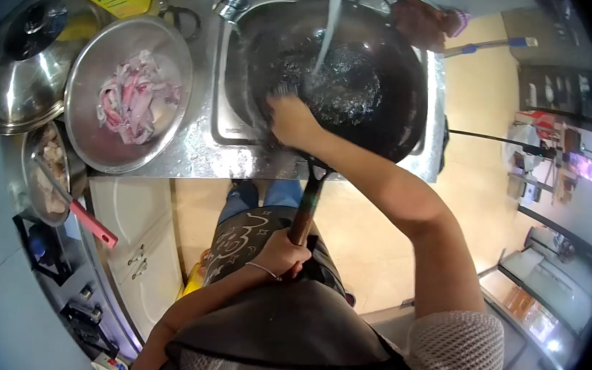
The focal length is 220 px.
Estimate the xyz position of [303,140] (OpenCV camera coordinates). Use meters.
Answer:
(0.010, -0.058, 0.288)

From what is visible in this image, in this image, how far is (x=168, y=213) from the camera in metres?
0.957

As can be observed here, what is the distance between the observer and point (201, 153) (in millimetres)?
401

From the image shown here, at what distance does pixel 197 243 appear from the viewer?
121.8 centimetres

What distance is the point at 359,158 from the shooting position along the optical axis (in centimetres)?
26.6

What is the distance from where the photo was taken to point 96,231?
27.2 cm

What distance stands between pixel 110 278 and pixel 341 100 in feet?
2.618

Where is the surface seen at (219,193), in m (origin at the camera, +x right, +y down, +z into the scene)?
(-0.398, 0.044, 1.123)

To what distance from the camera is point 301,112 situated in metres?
0.296

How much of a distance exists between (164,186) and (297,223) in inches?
33.45

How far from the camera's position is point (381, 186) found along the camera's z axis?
0.845 ft

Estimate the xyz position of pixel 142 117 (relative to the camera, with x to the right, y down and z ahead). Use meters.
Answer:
(-0.293, -0.130, 0.340)

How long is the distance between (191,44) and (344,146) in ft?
1.150

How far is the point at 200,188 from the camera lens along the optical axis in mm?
1103

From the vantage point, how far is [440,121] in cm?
48.3
